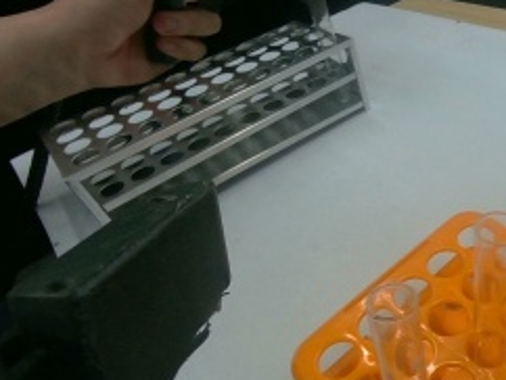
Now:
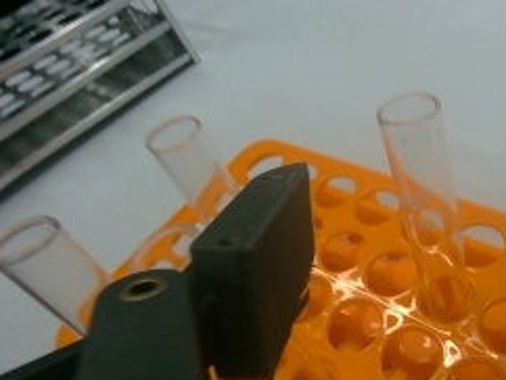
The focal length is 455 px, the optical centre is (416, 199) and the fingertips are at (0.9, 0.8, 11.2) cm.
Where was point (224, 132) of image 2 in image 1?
[396, 183]
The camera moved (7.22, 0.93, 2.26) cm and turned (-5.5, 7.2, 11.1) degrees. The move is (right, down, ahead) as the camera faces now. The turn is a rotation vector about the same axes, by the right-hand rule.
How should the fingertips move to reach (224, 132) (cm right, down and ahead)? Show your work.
In image 1: (396, 183)
Lens distortion: small
With the camera's turn undone = (396, 183) rotated by (5.5, -7.2, -11.1) degrees = (331, 149)
Shift in x = 331 - 224 = 107 px
Pixels from centre = 331 - 416 = -85 px
Depth = (focal length * move right - pixels from centre * move ahead) / shift = (455 * 7.22 - (-85) * 2.26) / 107 = (3285.1 - (-192.1)) / 107 = 3477.2 / 107 = 32.5 cm
Right of the camera = (x - centre x) * depth / focal length = (224 - 416) * 32.5 / 455 = -13.7 cm
Down from the camera = (y - centre y) * depth / focal length = (132 - 199) * 32.5 / 455 = -4.8 cm
Offset = (right, down, depth) - fingertips = (-13.7, -4.8, 32.5) - (0.9, 0.8, 11.2) = (-14.6, -5.6, 21.3) cm
Between the fingers? no
